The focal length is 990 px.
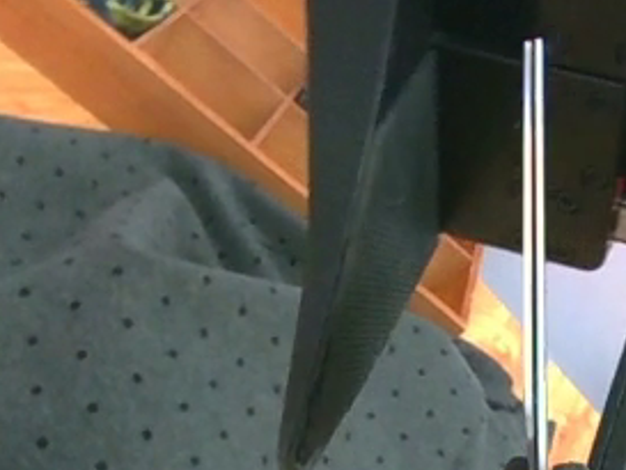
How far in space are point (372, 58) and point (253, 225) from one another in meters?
0.43

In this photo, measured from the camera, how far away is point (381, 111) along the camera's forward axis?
0.583ft

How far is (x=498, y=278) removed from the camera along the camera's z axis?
2.837ft

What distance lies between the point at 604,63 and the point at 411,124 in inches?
1.52

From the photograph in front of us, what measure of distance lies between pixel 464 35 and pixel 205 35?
0.50 metres

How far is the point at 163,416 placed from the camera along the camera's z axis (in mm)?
418

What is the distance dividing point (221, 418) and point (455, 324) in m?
0.24

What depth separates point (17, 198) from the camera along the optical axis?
0.52 meters

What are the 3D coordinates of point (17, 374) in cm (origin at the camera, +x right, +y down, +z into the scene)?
(-11.1, 5.6, 41.7)

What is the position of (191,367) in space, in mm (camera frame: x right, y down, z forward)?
(-49, 57, 438)

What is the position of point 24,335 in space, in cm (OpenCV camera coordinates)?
(-11.1, 4.1, 42.8)

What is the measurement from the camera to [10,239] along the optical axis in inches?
20.00

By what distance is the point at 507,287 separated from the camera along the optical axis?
86.1 centimetres

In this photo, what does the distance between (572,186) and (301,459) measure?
0.08 m

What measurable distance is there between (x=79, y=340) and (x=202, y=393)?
0.05 metres

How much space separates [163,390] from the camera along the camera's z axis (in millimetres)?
423

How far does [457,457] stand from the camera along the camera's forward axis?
51.6 centimetres

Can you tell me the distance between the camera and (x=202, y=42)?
2.250ft
